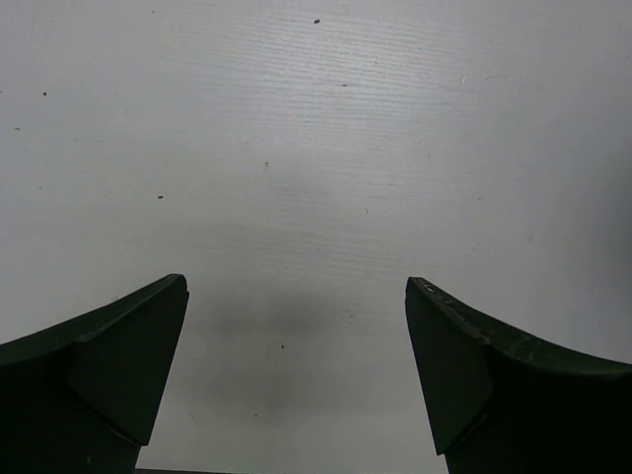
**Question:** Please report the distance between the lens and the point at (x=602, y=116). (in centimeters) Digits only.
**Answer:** 27.9

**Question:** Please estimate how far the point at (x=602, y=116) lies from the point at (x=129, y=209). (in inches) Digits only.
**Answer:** 13.3

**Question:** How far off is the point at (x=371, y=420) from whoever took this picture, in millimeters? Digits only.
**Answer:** 300

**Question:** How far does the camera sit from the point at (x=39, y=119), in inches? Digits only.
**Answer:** 10.1

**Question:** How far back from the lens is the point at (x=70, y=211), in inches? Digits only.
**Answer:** 10.5

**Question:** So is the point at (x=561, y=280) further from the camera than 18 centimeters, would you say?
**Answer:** Yep.

